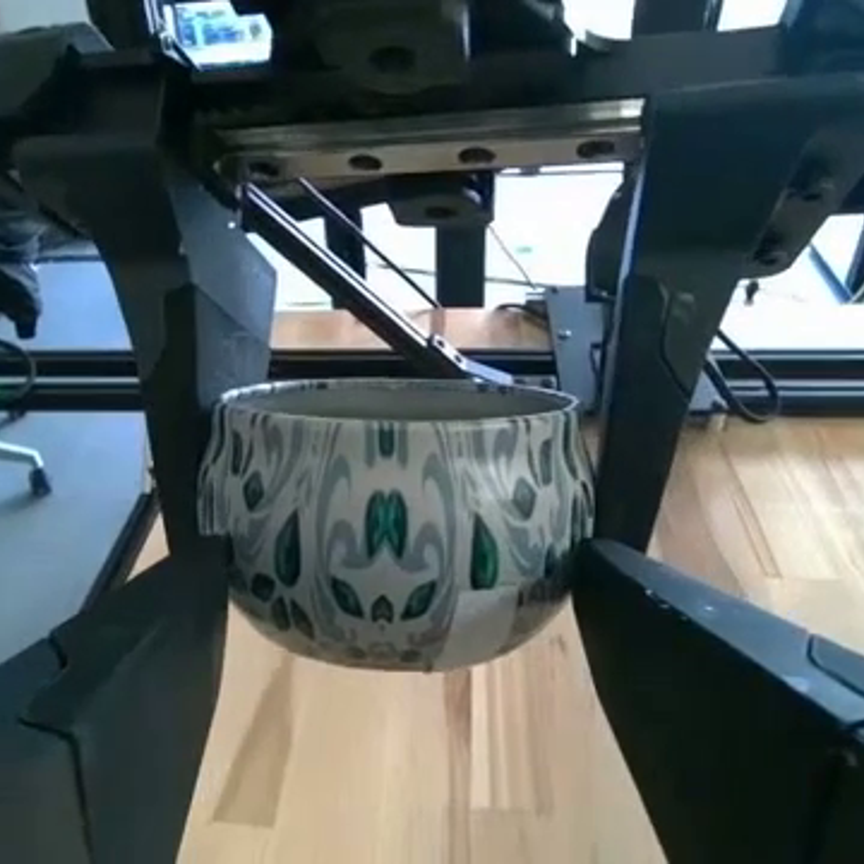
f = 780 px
1. Would you say the bowl near x=397, y=529 is less than 3 cm from the gripper's fingertips?
Yes
